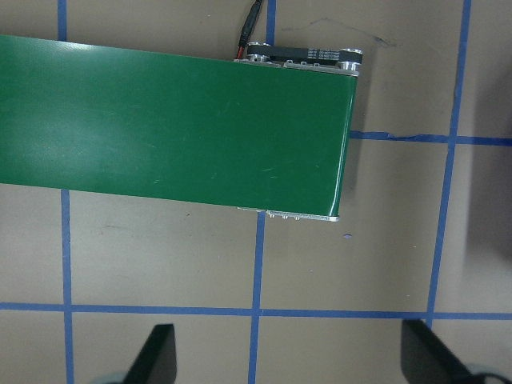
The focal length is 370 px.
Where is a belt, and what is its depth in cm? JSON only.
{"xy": [176, 120], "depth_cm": 38.8}
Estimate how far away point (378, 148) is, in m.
0.472
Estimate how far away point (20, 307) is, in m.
0.480
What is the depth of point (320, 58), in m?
0.388
